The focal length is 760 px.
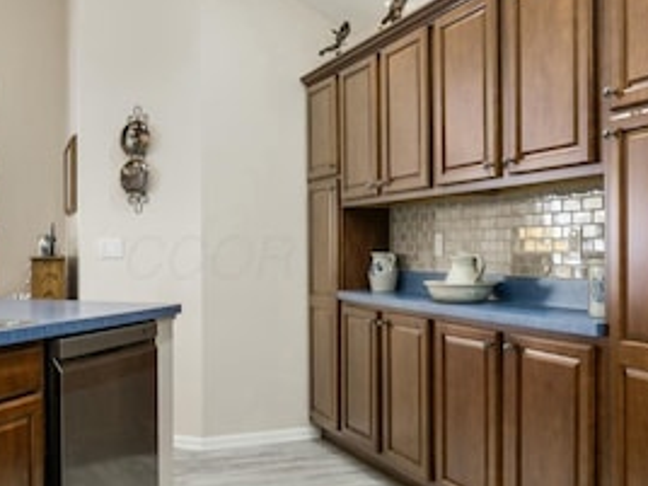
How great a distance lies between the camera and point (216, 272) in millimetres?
4283

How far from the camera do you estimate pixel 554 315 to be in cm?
265

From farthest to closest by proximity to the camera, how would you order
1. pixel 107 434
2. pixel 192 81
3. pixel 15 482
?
pixel 192 81
pixel 107 434
pixel 15 482

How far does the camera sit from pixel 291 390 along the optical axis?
14.8 ft

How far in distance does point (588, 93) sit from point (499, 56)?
538 mm

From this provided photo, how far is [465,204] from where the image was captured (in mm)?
3761

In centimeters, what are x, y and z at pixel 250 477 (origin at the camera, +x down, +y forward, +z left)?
(116, 370, 37)

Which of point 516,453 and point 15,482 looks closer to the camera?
point 15,482

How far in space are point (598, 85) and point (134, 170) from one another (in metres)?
2.70

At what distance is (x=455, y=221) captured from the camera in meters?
3.84

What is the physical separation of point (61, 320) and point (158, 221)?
207cm

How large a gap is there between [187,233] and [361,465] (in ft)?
5.21

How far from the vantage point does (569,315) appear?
8.80ft

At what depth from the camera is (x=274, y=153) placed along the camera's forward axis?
4.46 meters

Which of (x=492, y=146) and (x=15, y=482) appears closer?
(x=15, y=482)

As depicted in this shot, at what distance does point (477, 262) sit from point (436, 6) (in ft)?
3.65

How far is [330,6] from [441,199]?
1.43 meters

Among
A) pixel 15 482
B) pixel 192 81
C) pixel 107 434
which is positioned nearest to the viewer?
pixel 15 482

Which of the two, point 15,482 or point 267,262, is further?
point 267,262

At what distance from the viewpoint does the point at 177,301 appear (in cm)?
427

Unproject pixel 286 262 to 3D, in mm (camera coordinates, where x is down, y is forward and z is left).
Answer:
(118, 4501, 233)

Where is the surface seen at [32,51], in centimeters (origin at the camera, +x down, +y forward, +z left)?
(-142, 552, 218)

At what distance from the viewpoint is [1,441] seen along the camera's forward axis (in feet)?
6.74
